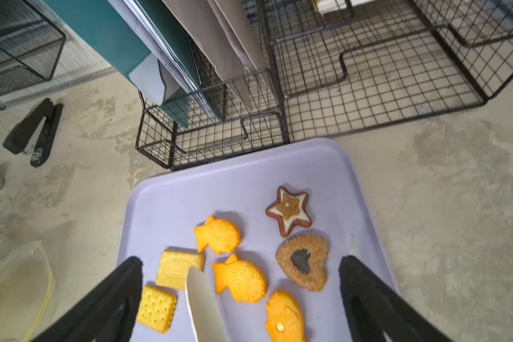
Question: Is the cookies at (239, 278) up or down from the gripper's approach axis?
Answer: down

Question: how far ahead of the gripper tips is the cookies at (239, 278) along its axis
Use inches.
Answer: 3.3

